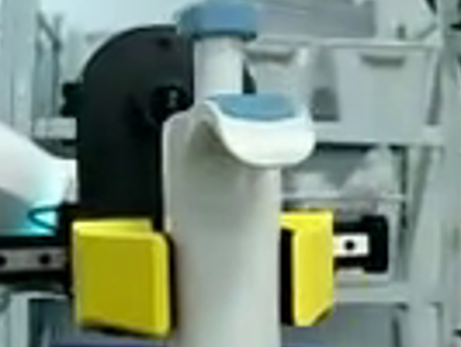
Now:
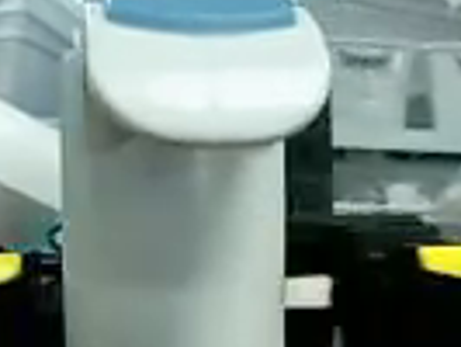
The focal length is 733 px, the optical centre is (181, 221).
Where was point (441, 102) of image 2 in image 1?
[345, 95]
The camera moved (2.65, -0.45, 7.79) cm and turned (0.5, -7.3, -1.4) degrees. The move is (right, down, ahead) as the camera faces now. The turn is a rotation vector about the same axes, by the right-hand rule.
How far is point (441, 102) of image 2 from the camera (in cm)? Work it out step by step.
In image 1: (345, 95)
Lens distortion: too large to triangulate
Depth ~ 176.8 cm
